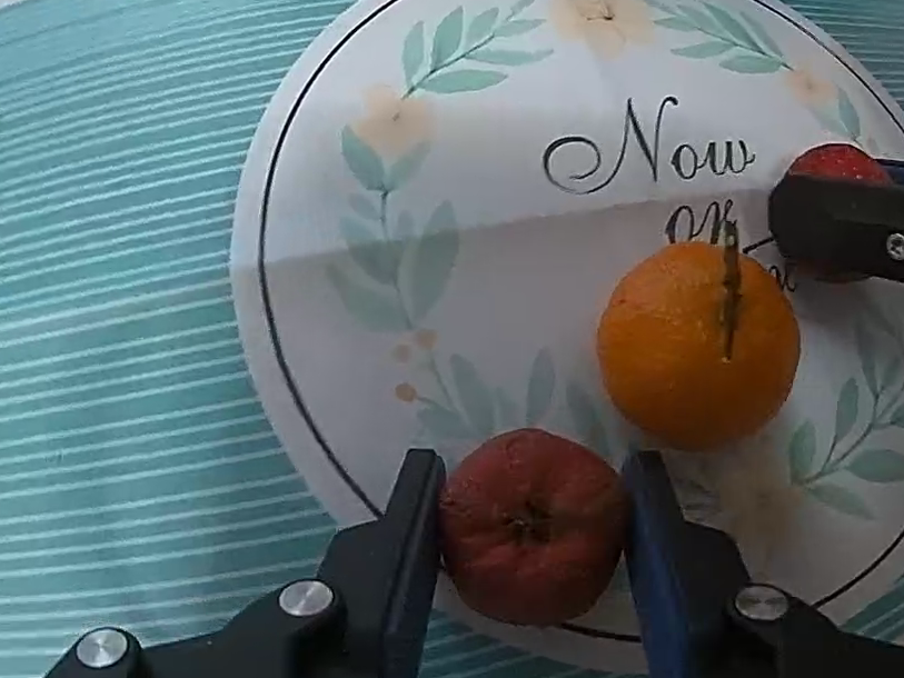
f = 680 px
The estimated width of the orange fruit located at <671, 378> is 4 cm.
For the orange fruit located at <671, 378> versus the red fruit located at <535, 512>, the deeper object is the orange fruit.
